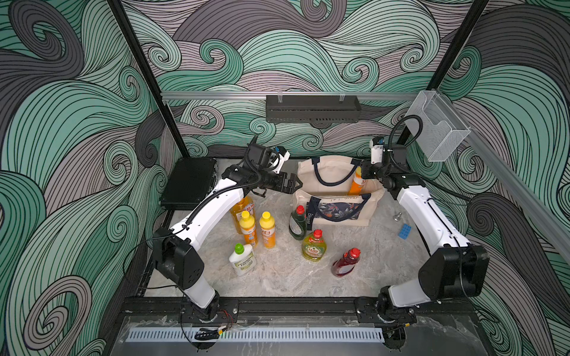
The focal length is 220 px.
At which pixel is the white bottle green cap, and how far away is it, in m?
(243, 260), 0.747 m
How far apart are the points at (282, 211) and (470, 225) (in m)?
0.715
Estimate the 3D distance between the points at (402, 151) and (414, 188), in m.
0.116
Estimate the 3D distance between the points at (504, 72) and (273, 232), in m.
0.896
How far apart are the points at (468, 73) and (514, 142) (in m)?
0.312
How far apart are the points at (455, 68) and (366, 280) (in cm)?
88.9
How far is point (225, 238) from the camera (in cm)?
93.0
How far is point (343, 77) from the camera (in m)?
0.927
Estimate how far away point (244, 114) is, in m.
1.065
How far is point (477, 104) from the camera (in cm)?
74.3
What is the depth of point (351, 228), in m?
0.956
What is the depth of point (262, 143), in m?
1.209
